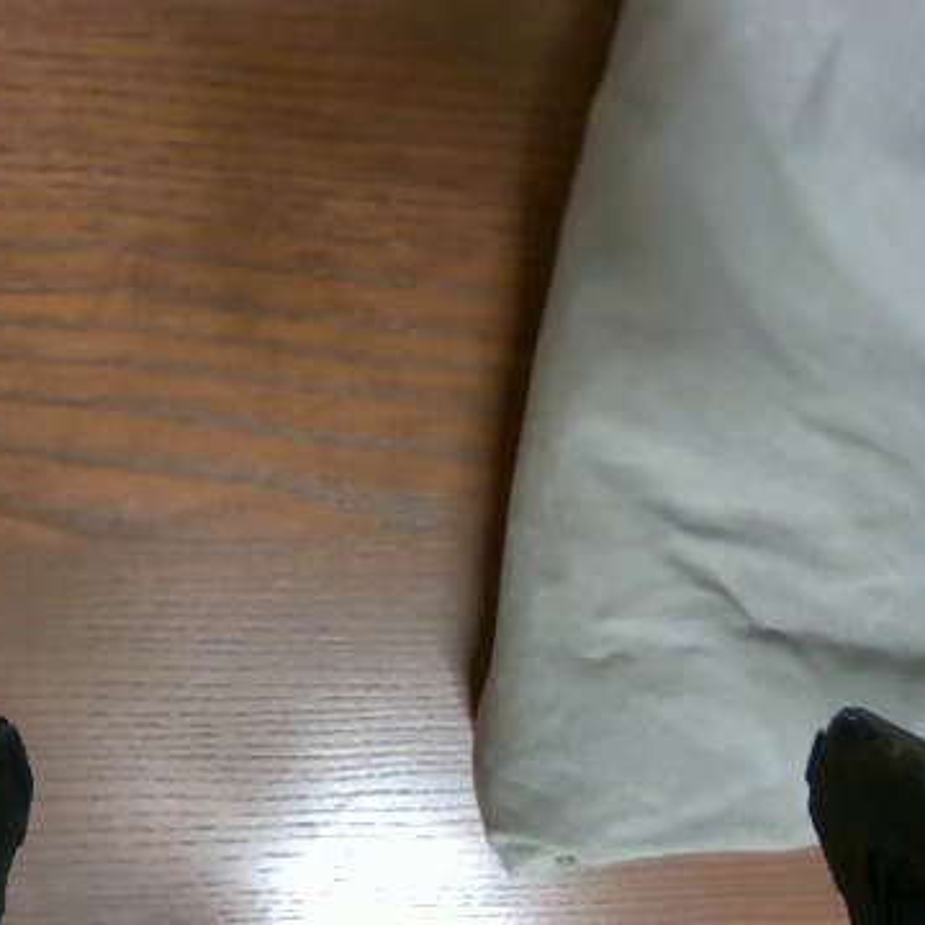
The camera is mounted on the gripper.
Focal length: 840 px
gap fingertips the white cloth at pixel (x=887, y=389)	23.3 cm
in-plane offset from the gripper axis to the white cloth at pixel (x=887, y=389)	right: 14.9 cm and down: 2.3 cm
